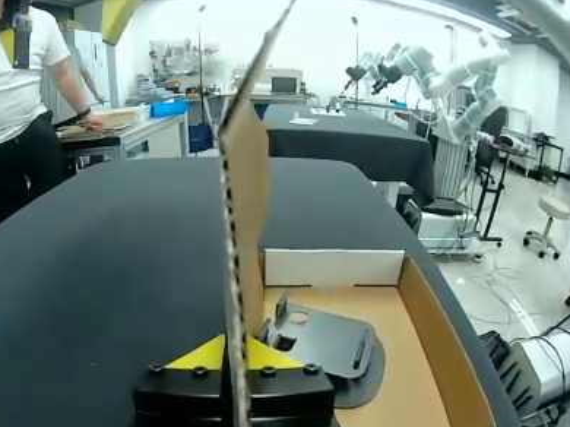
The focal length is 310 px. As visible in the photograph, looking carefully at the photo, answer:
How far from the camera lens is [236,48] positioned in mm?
4072

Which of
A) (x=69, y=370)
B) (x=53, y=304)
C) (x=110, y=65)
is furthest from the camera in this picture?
(x=110, y=65)

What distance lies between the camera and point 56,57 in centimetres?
93.0

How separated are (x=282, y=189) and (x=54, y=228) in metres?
0.399

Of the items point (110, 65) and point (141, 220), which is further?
point (110, 65)

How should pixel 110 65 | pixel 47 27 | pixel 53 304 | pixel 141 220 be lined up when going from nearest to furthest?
pixel 53 304 < pixel 141 220 < pixel 47 27 < pixel 110 65

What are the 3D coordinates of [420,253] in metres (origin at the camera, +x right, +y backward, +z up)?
(0.178, -0.372, -0.049)

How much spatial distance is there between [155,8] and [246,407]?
207.53 inches

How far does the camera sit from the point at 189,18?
12.618ft

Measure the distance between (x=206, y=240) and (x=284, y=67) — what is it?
4361mm

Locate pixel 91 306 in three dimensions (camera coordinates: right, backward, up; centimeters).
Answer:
(-18.6, -24.7, -9.1)

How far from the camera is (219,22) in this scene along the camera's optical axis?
3.878 meters

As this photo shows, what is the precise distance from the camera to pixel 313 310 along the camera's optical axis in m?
0.229

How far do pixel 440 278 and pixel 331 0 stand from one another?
15.178 feet

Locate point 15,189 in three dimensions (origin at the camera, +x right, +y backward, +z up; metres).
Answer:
(-1.052, -0.871, 0.116)

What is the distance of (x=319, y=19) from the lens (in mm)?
3805

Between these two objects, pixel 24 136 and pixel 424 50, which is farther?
pixel 424 50

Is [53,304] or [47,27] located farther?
[47,27]

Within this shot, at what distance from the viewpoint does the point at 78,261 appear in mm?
315

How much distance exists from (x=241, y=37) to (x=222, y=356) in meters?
4.748

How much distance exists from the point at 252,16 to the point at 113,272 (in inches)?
181.12

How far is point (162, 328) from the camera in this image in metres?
0.238

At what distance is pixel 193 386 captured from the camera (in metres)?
0.069
